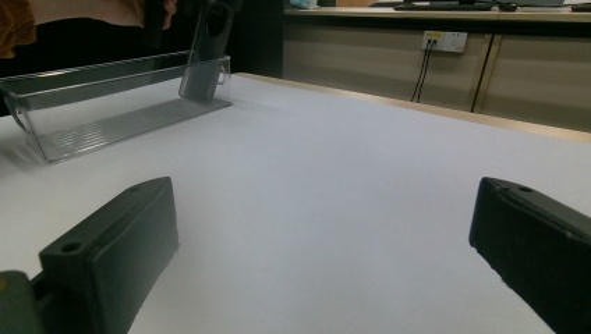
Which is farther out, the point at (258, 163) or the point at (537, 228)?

point at (258, 163)

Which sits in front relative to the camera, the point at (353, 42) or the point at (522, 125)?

point at (522, 125)

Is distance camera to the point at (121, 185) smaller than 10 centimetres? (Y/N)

N

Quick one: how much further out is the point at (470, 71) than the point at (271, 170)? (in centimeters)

104.7

